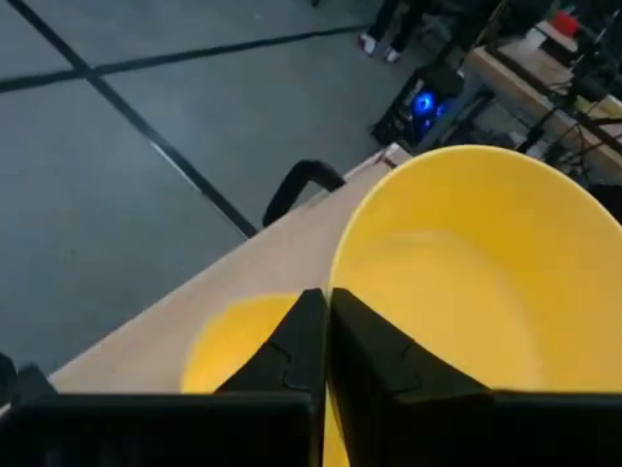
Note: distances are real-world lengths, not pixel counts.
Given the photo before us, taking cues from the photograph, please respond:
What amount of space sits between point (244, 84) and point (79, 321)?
164.4 centimetres

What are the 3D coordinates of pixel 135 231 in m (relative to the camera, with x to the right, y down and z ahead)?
(-0.610, -0.006, 1.425)

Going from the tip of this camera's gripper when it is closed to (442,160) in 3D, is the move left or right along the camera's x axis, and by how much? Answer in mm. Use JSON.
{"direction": "right", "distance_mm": 37}

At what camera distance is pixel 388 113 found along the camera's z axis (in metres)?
2.63

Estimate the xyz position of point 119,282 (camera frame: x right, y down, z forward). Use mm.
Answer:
(-601, 153, 1285)

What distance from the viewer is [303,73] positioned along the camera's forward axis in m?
2.79

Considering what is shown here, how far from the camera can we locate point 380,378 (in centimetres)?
6.4

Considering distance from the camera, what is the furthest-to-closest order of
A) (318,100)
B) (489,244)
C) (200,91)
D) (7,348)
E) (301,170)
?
(318,100), (200,91), (7,348), (301,170), (489,244)

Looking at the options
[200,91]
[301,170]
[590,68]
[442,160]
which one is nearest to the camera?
[442,160]

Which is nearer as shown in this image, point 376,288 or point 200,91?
point 376,288

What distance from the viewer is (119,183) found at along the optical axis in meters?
1.52

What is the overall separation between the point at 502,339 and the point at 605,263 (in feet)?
0.14

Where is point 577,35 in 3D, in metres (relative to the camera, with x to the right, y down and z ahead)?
(1.284, -0.955, 2.083)

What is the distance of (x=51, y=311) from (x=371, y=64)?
3.05 m

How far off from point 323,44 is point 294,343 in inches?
137.80

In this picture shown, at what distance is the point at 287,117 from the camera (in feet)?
7.68

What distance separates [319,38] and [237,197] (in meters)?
2.12

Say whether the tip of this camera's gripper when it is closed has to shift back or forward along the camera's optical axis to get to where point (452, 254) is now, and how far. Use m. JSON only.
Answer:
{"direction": "forward", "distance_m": 0.052}

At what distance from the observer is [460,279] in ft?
0.53

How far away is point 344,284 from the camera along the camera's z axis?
0.15 m

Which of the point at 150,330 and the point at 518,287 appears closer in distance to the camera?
the point at 518,287

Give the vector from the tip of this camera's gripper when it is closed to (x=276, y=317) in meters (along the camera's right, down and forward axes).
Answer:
(-0.024, 0.025, 0.118)

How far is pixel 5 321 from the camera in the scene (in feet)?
3.50

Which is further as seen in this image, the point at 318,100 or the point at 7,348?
the point at 318,100

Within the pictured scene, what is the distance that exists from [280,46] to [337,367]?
310.8cm

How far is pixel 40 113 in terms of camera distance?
1.55 meters

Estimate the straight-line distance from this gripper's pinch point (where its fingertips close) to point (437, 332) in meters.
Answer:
0.06
